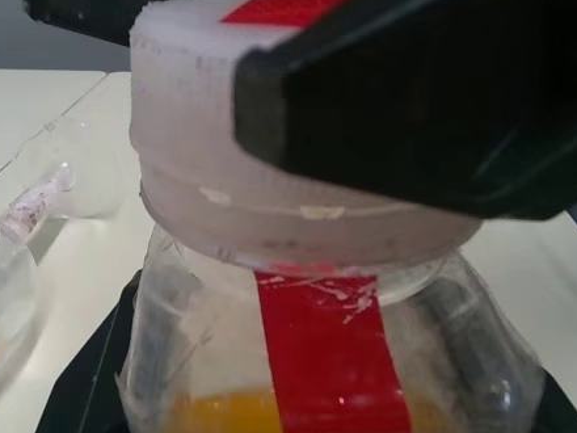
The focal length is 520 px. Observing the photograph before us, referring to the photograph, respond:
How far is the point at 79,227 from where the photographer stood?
30.7 cm

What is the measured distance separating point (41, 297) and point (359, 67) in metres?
0.25

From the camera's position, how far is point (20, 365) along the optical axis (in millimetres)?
210

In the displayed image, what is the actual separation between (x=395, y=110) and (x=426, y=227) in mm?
14

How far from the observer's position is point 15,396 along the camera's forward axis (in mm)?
197

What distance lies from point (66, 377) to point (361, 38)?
0.169 feet

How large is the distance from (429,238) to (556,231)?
1.023 feet

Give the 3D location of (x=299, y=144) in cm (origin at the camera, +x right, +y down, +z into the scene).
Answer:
(0.1, -0.7, 4.9)

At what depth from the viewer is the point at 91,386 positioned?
6.0 cm

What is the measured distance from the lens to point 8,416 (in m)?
0.19

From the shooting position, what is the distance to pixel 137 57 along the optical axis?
0.189 feet

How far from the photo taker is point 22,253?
231 millimetres

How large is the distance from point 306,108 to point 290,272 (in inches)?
0.77

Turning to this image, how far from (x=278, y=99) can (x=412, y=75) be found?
0.01m

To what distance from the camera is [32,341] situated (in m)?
0.22

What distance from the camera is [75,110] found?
47.1cm

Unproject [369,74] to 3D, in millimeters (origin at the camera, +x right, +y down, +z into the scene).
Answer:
(7, -12, 45)

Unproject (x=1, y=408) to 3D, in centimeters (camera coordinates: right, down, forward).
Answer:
(-11.4, 7.7, 19.2)
